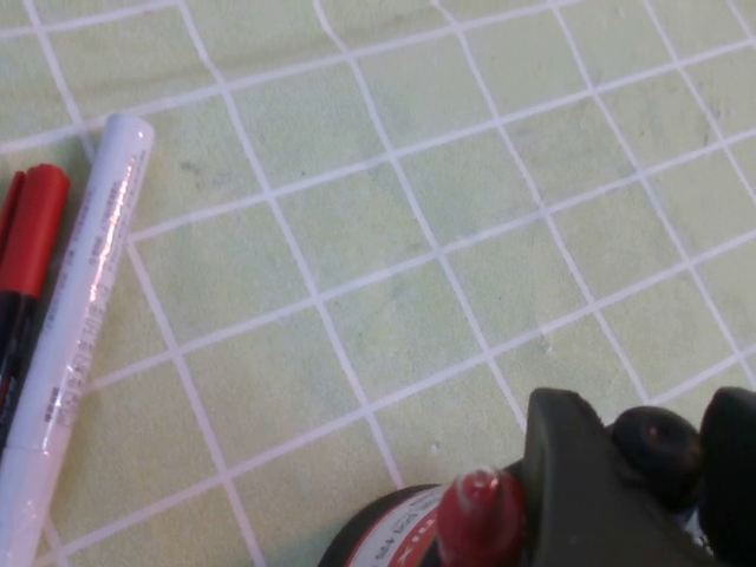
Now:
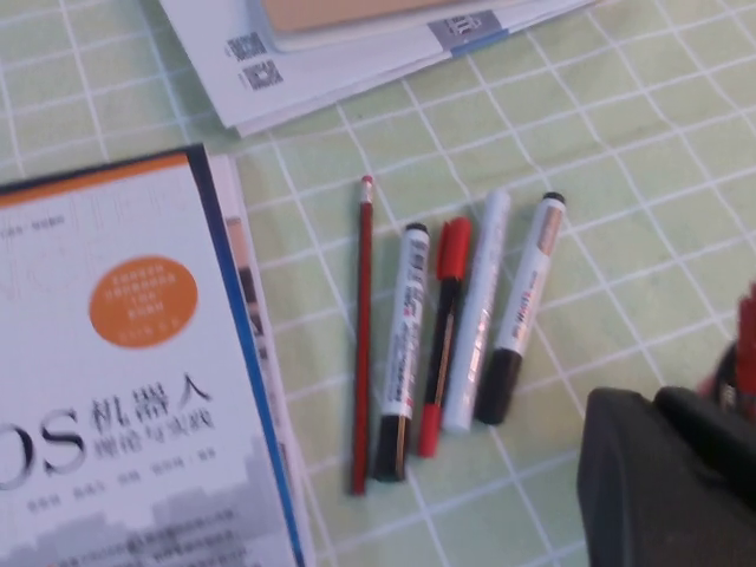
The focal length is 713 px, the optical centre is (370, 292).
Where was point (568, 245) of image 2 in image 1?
[258, 221]
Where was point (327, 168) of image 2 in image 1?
out of view
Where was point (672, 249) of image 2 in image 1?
[428, 233]
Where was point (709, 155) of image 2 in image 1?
[498, 72]
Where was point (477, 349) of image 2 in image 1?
[42, 445]
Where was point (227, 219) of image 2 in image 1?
out of view
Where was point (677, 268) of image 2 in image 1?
[432, 267]
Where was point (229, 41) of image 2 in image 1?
out of view
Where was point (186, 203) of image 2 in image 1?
out of view
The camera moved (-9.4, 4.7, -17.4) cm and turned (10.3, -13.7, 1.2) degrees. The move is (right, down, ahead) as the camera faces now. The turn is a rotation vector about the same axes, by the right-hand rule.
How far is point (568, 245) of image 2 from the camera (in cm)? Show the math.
Match in image 1: (258, 221)
Lens distortion: small
With the camera's turn undone = (258, 221) rotated by (-10.3, 13.7, -1.2) degrees = (430, 351)
Disparity in x = 430 − 568 = -138 px
Pixels from centre = 430 − 370 = 60 px
Depth = (focal length × move right − pixels from centre × move ahead) ÷ disparity = (713 × (-9.4) − 60 × (-17.4)) ÷ (-138) = (-6702.2 − (-1044)) ÷ (-138) = -5658.2 ÷ (-138) = 41.0 cm
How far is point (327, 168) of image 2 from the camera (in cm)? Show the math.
Match in image 1: out of view, so can't triangulate
Depth by eye ≈ 43.3 cm
